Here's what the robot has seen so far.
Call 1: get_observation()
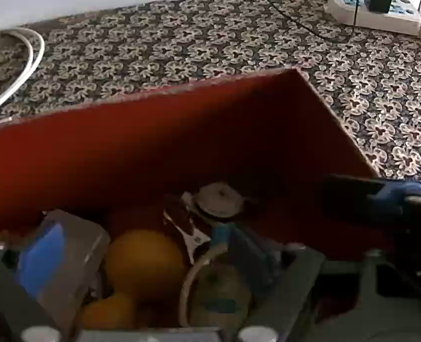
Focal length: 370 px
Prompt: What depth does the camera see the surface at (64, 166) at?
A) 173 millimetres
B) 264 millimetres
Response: B

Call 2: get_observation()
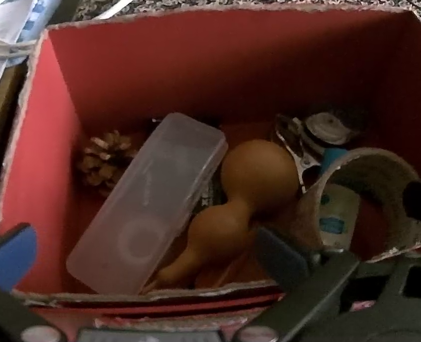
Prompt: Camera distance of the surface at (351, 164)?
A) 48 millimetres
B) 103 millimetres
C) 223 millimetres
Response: C

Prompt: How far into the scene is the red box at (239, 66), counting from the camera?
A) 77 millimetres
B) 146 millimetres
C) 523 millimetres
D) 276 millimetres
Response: D

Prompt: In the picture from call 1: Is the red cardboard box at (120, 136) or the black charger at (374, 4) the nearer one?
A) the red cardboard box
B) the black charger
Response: A

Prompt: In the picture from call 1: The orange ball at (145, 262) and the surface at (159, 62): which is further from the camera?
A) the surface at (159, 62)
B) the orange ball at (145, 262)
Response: A

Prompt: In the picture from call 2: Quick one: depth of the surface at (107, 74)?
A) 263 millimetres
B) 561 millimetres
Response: A

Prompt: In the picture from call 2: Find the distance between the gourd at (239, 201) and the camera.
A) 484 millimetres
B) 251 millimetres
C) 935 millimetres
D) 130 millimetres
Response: B

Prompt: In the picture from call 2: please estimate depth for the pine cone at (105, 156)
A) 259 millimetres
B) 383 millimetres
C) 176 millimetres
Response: A

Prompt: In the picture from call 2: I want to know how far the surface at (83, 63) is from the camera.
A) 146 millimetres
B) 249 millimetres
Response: B

